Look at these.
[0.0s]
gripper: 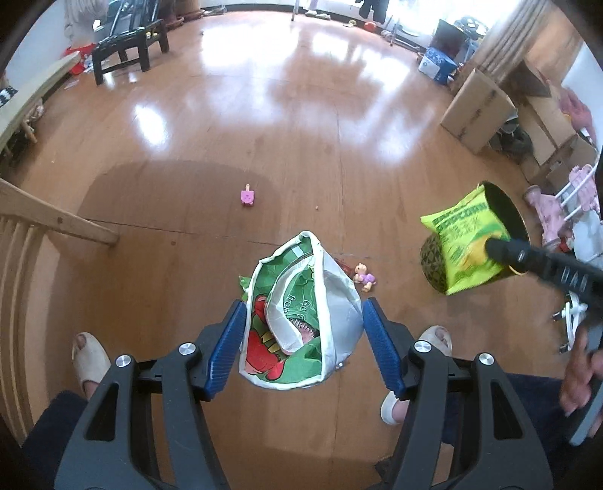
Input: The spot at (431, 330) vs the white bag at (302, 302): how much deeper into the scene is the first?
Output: 34.5 centimeters more distance.
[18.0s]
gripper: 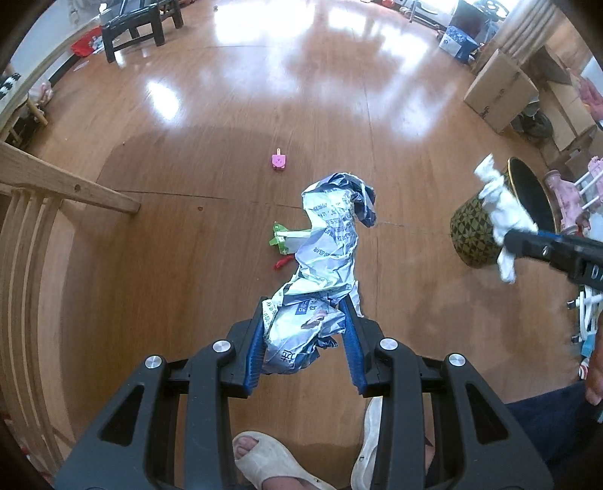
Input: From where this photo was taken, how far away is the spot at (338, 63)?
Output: Depth: 74.3 centimeters.
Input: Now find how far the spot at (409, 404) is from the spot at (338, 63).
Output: Close to 106.1 centimeters.
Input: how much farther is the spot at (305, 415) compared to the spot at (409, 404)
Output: Just about 33.2 centimeters.
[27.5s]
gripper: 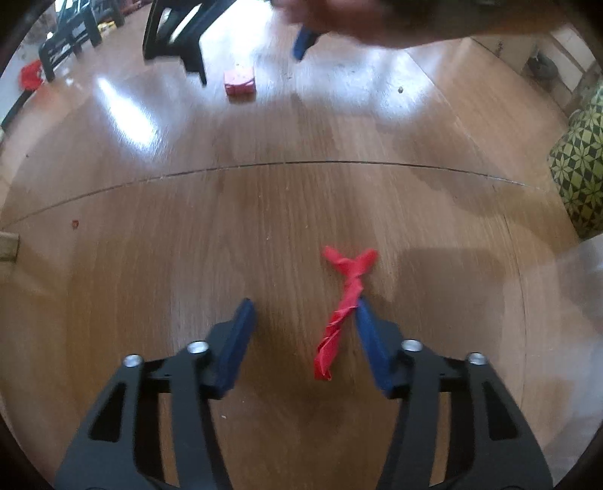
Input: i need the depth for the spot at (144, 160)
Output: I'd say 15.4 centimeters.
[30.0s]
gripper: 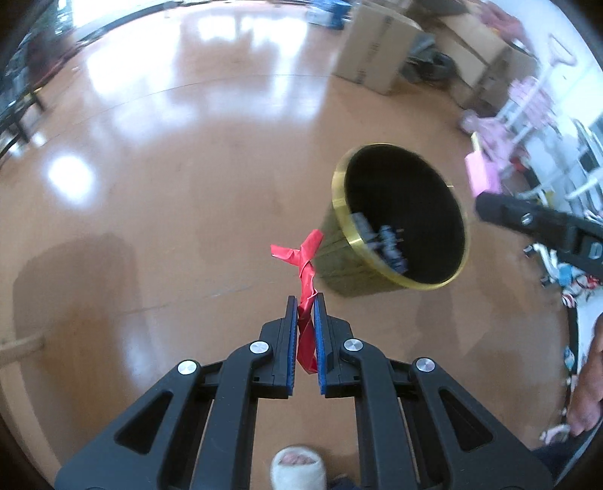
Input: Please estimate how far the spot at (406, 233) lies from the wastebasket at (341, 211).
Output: It's about 25.2 centimeters.
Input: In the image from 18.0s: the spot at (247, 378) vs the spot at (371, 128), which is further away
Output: The farther one is the spot at (371, 128).
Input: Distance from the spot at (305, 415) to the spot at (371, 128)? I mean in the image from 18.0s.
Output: Roughly 77.0 centimeters in a straight line.
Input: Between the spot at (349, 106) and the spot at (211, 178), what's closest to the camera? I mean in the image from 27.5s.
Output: The spot at (211, 178) sits closer.
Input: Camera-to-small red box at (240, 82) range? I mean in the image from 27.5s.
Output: It's about 17.5 centimeters away.
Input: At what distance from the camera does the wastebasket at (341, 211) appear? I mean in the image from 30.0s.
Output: Somewhere near 27.3 centimeters.
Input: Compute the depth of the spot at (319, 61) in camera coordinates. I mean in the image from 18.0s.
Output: About 72.9 centimeters.
